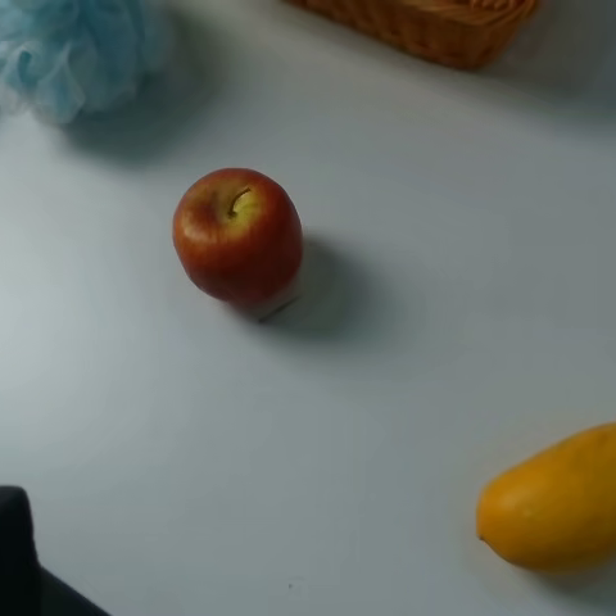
Is the mango near (593,494) within a radius of 20 inches around the gripper fingertips?
Answer:
yes
